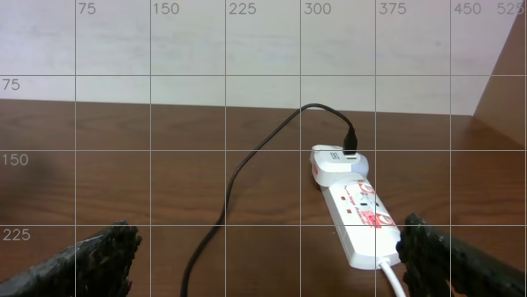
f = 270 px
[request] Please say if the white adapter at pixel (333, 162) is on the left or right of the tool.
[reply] right
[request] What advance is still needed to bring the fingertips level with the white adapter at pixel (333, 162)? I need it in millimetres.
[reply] 231 mm
